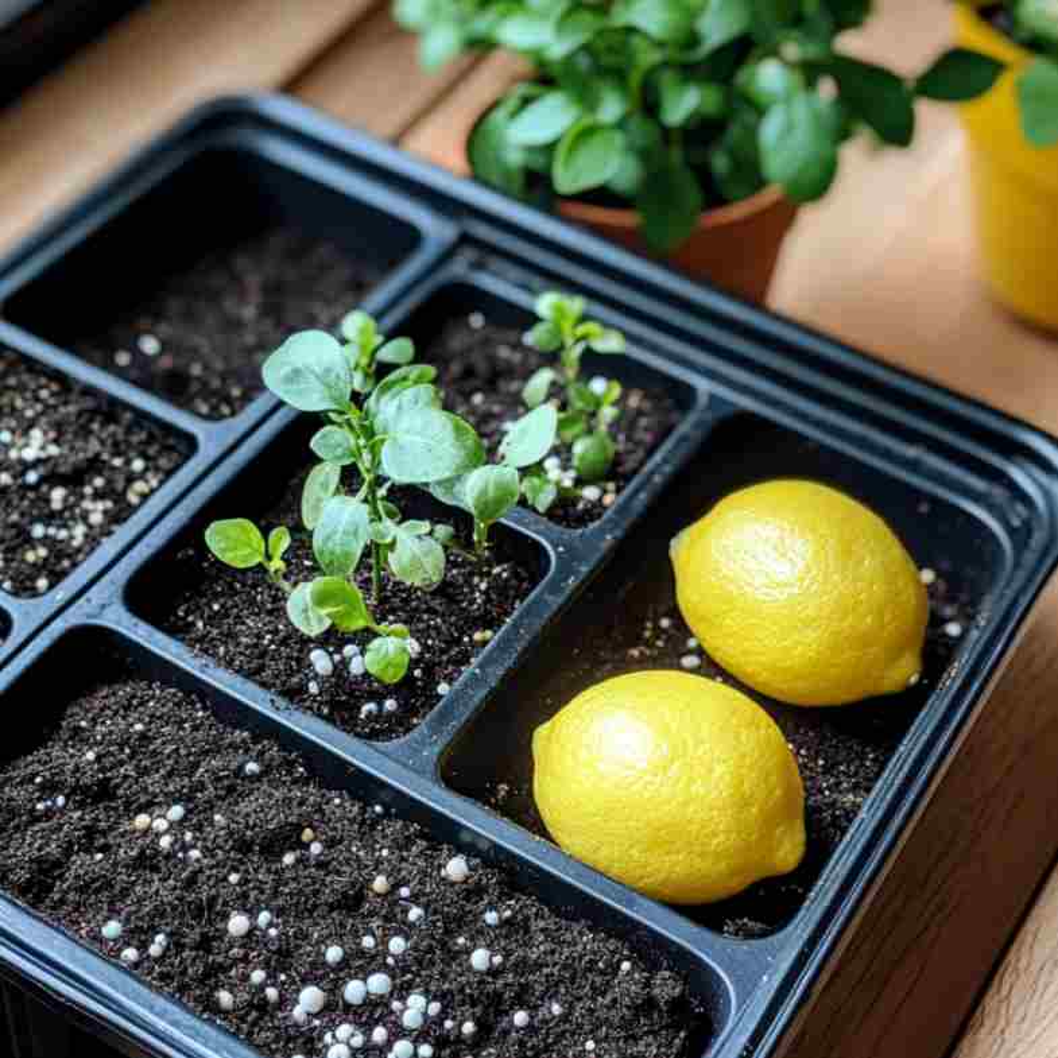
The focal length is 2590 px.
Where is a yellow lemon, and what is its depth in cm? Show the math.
Position in the image: (670, 787)
Edge pixels: (533, 739), (802, 830)
Size in pixels = sqrt((802 - 533)**2 + (830 - 739)**2) = 284 px
Physical size ~ 8.5 cm
Distance = focal length * physical size / size in pixels = 2590 * 8.5 / 284 = 77.5 cm
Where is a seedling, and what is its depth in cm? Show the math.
Position in the image: (379, 462)
Edge pixels: (368, 670), (406, 338)
Size in pixels = sqrt((406 - 368)**2 + (670 - 338)**2) = 334 px
Physical size ~ 10.2 cm
Distance = focal length * physical size / size in pixels = 2590 * 10.2 / 334 = 79.1 cm
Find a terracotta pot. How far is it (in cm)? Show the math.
Position in the image: (712, 241)
Edge pixels: (558, 209), (779, 247)
Size in pixels = sqrt((779 - 558)**2 + (247 - 209)**2) = 224 px
Physical size ~ 8.4 cm
Distance = focal length * physical size / size in pixels = 2590 * 8.4 / 224 = 97.1 cm
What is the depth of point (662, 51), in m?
0.92
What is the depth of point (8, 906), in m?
0.76
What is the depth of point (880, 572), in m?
0.82
